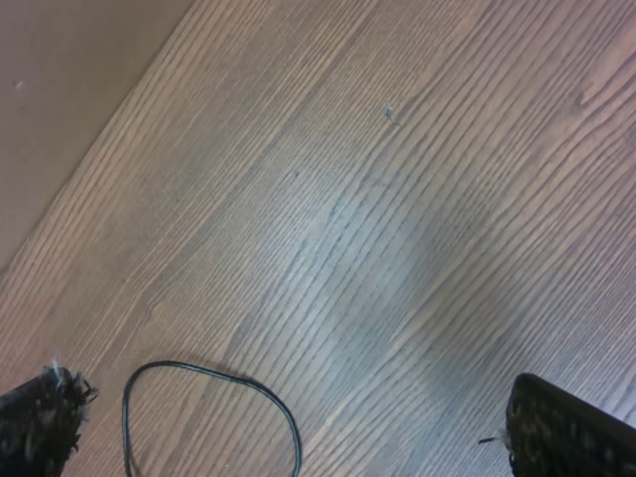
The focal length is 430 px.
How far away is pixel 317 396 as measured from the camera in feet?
1.323

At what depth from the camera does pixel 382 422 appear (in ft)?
1.286

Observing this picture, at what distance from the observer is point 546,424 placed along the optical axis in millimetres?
82

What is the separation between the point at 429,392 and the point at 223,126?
1.068 ft

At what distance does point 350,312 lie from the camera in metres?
0.404

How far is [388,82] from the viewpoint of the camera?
0.415 meters

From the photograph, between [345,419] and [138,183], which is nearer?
[345,419]

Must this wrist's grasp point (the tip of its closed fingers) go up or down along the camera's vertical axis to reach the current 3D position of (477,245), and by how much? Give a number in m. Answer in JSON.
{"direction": "up", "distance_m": 0.028}

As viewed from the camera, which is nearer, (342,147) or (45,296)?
(342,147)

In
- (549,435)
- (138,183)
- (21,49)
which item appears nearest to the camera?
(549,435)

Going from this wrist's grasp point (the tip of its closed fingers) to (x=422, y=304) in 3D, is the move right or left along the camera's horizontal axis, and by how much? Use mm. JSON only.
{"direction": "right", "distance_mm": 98}

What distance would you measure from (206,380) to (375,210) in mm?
236

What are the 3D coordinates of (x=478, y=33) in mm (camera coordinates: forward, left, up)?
(404, -150, 191)

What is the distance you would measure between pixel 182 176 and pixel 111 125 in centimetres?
10.6

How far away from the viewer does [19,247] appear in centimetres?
46.9

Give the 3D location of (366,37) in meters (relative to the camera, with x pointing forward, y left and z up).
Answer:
(0.422, -0.047, 0.197)

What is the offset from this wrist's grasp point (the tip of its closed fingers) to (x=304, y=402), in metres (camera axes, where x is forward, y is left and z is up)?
(0.310, 0.009, -0.120)

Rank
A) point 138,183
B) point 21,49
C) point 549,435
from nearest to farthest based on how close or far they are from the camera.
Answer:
point 549,435, point 21,49, point 138,183

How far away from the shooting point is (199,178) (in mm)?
440

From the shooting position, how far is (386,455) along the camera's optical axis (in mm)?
389

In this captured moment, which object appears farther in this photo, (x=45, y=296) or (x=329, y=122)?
(x=45, y=296)

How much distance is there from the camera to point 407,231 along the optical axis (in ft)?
1.316

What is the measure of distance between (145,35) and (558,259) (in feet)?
1.492

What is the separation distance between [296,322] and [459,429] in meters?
0.172

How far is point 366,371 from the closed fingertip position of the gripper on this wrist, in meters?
0.319

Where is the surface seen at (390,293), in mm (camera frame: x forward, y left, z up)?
(400, -66, -51)

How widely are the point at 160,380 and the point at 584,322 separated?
1.303ft
